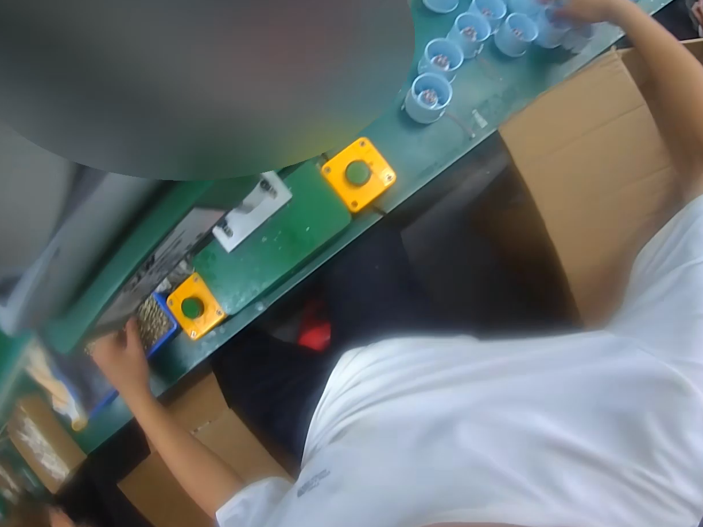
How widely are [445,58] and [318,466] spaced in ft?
1.701

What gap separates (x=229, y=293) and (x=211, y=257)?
0.049 metres

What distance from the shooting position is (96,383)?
1.562 ft

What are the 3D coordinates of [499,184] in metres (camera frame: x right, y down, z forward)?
(0.514, -0.272, 1.136)

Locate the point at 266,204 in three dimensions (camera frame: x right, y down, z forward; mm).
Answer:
(-95, -65, 385)

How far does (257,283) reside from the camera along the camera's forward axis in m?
0.403

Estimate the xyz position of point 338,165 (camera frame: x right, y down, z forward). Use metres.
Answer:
(-0.016, -0.111, 0.391)

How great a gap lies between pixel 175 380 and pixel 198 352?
0.075m

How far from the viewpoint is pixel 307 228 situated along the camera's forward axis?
39.3 cm

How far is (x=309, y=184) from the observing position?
39.2 centimetres

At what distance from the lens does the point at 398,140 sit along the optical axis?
439mm

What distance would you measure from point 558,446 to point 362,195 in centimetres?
31.9

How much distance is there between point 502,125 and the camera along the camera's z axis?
16.90 inches

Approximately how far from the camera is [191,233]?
0.138 m

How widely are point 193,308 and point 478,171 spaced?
110.3 cm

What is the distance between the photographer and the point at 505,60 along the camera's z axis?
1.419ft

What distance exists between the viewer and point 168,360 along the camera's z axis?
0.486m
